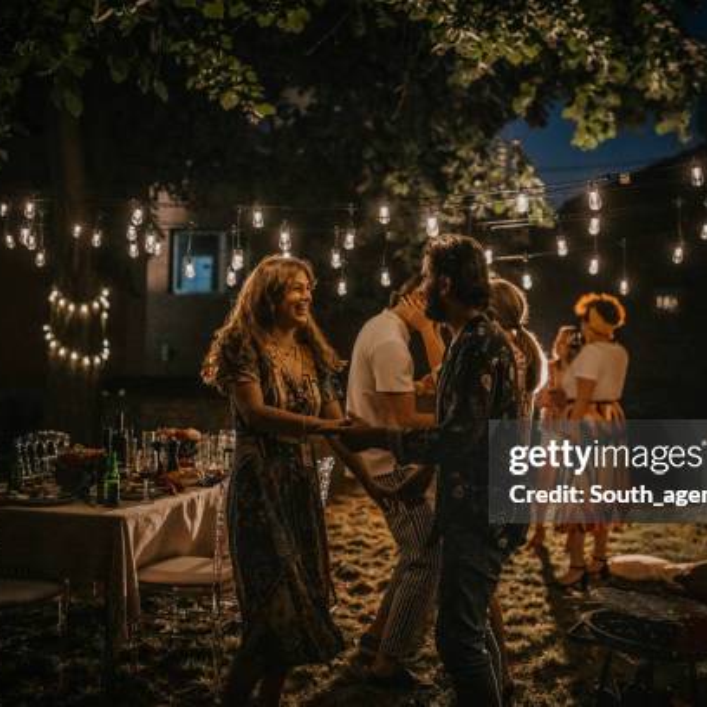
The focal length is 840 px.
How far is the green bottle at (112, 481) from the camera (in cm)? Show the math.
Endpoints: (112, 450), (112, 507)
True size ≈ 28.3 cm
Size in pixels = 507 − 450 = 57 px
Distance from the camera = focal length × true size / size in pixels = 840 × 28.3 / 57 = 417.1 cm
